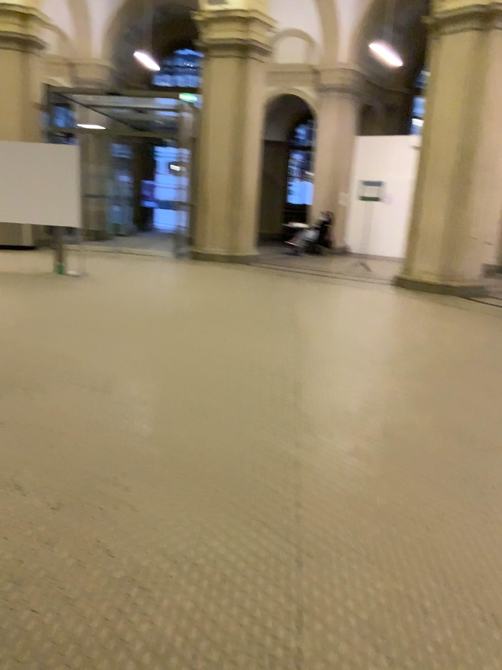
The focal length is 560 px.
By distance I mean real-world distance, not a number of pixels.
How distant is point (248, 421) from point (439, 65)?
2328mm

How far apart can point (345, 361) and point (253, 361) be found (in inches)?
31.4

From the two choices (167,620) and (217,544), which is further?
(217,544)

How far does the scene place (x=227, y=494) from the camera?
257 centimetres

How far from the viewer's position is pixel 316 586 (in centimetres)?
200

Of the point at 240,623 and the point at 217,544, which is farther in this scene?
the point at 217,544

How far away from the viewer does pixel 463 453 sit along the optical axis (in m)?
3.16

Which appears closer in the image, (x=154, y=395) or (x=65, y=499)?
(x=65, y=499)

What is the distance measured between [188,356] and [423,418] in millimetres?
2013

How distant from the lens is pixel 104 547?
2137mm

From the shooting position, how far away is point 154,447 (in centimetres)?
302

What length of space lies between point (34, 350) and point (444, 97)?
3.51m

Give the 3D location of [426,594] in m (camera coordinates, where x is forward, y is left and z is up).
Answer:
(1.99, -0.63, -0.95)

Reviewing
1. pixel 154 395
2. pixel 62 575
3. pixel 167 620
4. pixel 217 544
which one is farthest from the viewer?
pixel 154 395

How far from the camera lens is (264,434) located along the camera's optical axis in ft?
10.7

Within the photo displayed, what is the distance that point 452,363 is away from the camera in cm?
491

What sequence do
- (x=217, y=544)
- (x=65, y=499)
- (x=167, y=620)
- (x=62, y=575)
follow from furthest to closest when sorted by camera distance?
(x=65, y=499) → (x=217, y=544) → (x=62, y=575) → (x=167, y=620)

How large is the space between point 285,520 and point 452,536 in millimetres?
706

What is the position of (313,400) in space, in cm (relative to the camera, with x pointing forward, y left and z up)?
(387, -44, -51)

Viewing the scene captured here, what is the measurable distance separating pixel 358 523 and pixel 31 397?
225 centimetres

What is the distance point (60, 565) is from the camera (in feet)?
6.63

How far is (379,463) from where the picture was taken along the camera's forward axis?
2969mm

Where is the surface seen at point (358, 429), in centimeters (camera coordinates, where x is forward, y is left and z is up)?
(340, -66, -62)
